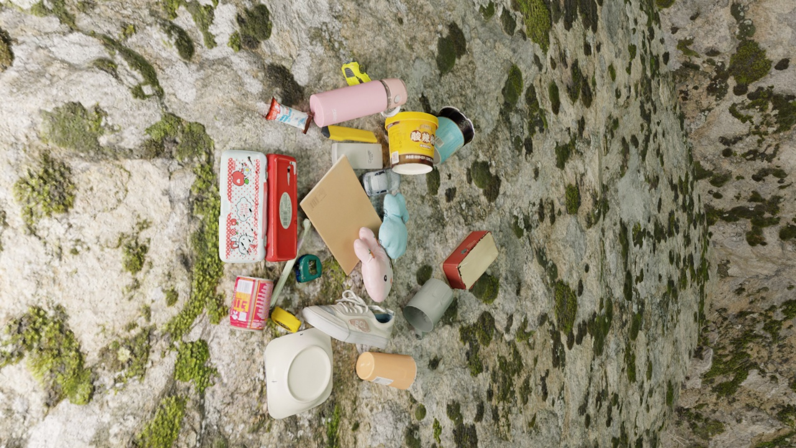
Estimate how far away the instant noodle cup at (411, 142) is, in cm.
126.5
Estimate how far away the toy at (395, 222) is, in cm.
127.3
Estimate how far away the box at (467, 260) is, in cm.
147.9
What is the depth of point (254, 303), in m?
0.984
